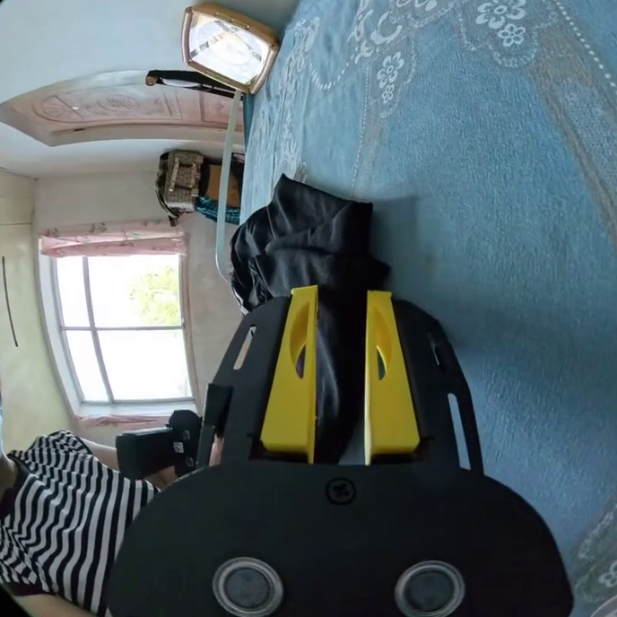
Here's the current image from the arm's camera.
I need to know which of point (x=310, y=173) and point (x=495, y=236) is farther from the camera. Format: JSON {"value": "point (x=310, y=173)"}
Tell me which of point (x=203, y=152) and point (x=487, y=223) is more distant from the lens. Format: JSON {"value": "point (x=203, y=152)"}
What's the camera depth reading for point (x=215, y=341)? Measure in cm. Format: JSON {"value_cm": 350.7}
What's farther from the viewpoint: point (x=463, y=184) or point (x=535, y=291)? Format: JSON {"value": "point (x=463, y=184)"}
